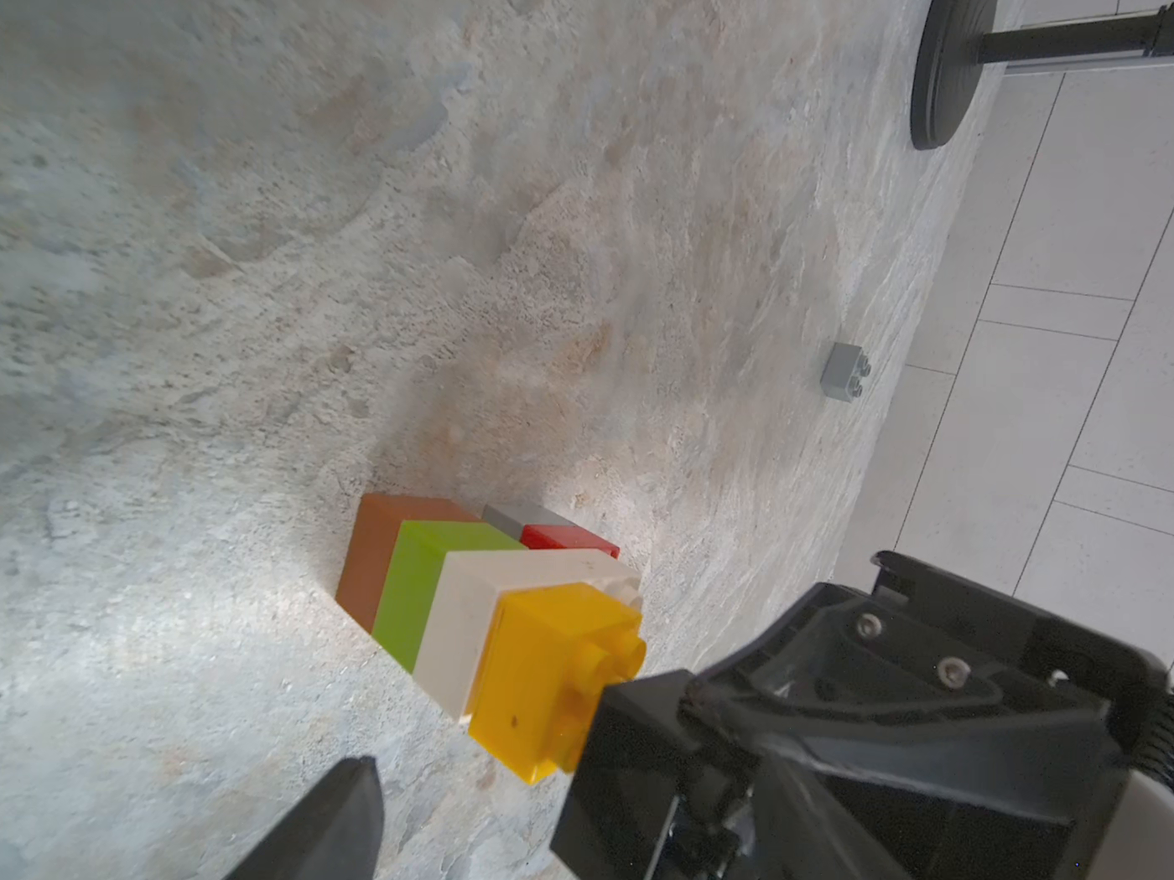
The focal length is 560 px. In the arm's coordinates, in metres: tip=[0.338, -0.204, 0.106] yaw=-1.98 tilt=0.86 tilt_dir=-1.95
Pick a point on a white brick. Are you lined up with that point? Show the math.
White brick: at (477, 611)
Where the gripper would land if lowered vertically: (313, 563)
Error right in the image ≈ 0.012 m
Error up in the image ≈ 0.006 m (measured in the arm's xy plane; from this camera angle, the point appears below the landing spot)
Image right, in the arm's axes = (cos(yaw), sin(yaw)) = (cos(-1.98), sin(-1.98)) = (-0.398, -0.917)
Image up, in the arm's axes = (-sin(yaw), cos(yaw)) = (0.917, -0.398)
Move = error right · image right + error up · image up = 0.012 · (-0.398, -0.917) + 0.006 · (0.917, -0.398) = (0.001, -0.013) m
New position = tip + move = (0.338, -0.204) + (0.001, -0.013) = (0.339, -0.217) m
Length of the move = √(0.001² + (-0.013)²) = 0.013 m
Lined up (within 0.02 m)? 0.013 < 0.02, so yes
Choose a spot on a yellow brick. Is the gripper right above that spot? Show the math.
Yellow brick: at (548, 673)
Where the gripper would land if lowered vertically: (313, 563)
Error right in the image ≈ 0.011 m
Error up in the image ≈ 0.002 m
Image right, in the arm's axes = (cos(yaw), sin(yaw)) = (cos(-1.98), sin(-1.98)) = (-0.398, -0.917)
Image up, in the arm's axes = (-sin(yaw), cos(yaw)) = (0.917, -0.398)
Move = error right · image right + error up · image up = 0.011 · (-0.398, -0.917) + 0.002 · (0.917, -0.398) = (-0.003, -0.011) m
New position = tip + move = (0.338, -0.204) + (-0.003, -0.011) = (0.335, -0.215) m
Length of the move = √((-0.003)² + (-0.011)²) = 0.011 m
Lined up (within 0.02 m)? 0.011 < 0.02, so yes
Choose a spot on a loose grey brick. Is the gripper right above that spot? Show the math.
Loose grey brick: at (845, 372)
Where the gripper would land if lowered vertically: (313, 563)
Error right in the image ≈ 0.379 m
Error up in the image ≈ -0.037 m (measured in the arm's xy plane; from this camera angle, the point appears above the landing spot)
Image right, in the arm's axes = (cos(yaw), sin(yaw)) = (cos(-1.98), sin(-1.98)) = (-0.398, -0.917)
Image up, in the arm's axes = (-sin(yaw), cos(yaw)) = (0.917, -0.398)
Move = error right · image right + error up · image up = 0.379 · (-0.398, -0.917) + (-0.037) · (0.917, -0.398) = (-0.185, -0.333) m
New position = tip + move = (0.338, -0.204) + (-0.185, -0.333) = (0.153, -0.537) m
Length of the move = √((-0.185)² + (-0.333)²) = 0.381 m
Lined up (within 0.02 m)? 0.381 ≥ 0.02, so no
